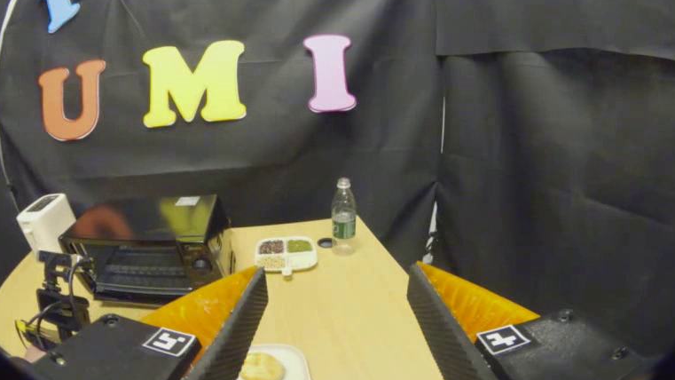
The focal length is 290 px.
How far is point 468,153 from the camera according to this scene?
3.152 feet

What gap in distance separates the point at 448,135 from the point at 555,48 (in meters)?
0.582

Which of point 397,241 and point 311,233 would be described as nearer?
point 311,233

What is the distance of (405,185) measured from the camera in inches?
43.95

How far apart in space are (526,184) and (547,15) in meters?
0.602

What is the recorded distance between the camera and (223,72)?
80.6cm

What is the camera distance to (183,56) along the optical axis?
743mm

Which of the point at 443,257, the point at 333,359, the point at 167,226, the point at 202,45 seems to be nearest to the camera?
the point at 333,359

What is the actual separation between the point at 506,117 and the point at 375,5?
66.9 centimetres

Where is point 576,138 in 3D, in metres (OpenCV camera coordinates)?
(0.646, -0.129, 0.553)

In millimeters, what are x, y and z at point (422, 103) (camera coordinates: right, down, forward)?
(333, -374, 1025)

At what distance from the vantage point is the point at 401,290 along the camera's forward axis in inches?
22.63

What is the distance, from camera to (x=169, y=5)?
651 mm

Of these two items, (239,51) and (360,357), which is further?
(239,51)

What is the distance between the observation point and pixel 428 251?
50.24 inches

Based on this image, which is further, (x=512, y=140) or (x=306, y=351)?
(x=512, y=140)

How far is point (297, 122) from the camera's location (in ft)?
3.029

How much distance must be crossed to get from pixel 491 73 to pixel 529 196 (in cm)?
48.0

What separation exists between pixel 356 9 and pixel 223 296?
3.619 ft

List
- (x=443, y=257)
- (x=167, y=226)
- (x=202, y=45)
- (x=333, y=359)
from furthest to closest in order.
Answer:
(x=443, y=257), (x=202, y=45), (x=167, y=226), (x=333, y=359)

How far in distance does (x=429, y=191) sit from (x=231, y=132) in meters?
0.823

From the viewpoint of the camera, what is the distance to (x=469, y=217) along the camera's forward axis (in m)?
0.984

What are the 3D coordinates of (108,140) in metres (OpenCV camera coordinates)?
(-0.780, -0.161, 0.724)
